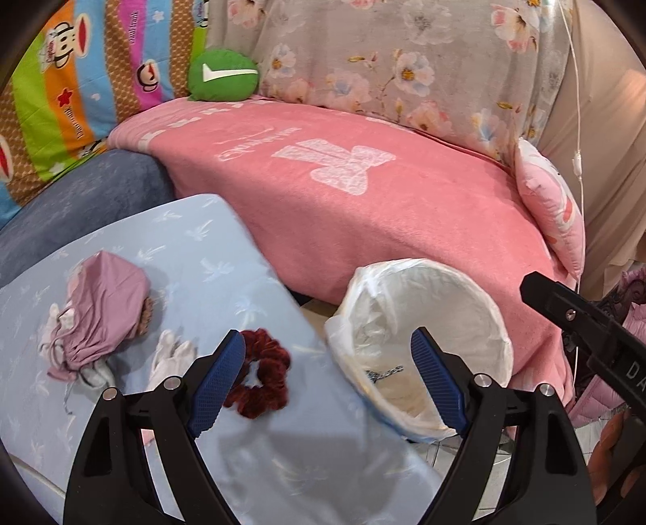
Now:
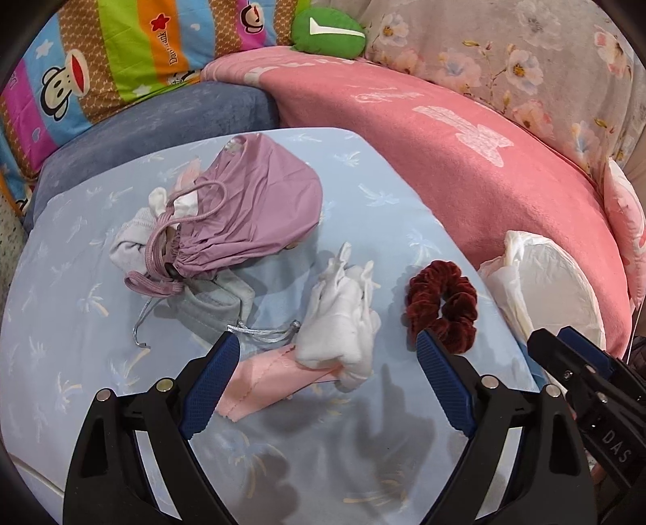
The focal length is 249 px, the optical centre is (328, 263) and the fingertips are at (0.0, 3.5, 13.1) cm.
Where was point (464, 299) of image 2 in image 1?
[263, 366]
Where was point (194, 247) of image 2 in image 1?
[72, 352]
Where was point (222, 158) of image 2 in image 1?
[79, 279]
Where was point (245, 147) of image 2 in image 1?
[84, 274]
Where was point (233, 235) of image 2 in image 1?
[91, 340]
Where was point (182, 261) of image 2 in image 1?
[69, 360]
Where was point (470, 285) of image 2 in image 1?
[279, 348]
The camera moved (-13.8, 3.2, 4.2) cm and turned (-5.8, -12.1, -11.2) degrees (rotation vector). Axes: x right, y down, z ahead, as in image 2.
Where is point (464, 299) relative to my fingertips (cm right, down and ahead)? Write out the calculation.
Same point in image 1: (263, 366)
Lens distortion: too large to triangulate
Estimated depth ≈ 18.2 cm
Right of the camera ≈ 11.2 cm
Down from the camera ≈ 3.0 cm
Offset = (right, down, depth) − fingertips = (11.2, 3.0, 18.2) − (0.0, 3.5, 13.1) = (11.2, -0.5, 5.1) cm
Between the fingers? no
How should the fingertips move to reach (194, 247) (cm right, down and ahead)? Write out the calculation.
Same point in image 1: (72, 352)
Lens distortion: too large to triangulate
Estimated depth ≈ 13.7 cm
Right of the camera ≈ -8.3 cm
Down from the camera ≈ -1.0 cm
Offset = (right, down, depth) − fingertips = (-8.3, -1.0, 13.7) − (0.0, 3.5, 13.1) = (-8.3, -4.5, 0.6) cm
Between the fingers? no
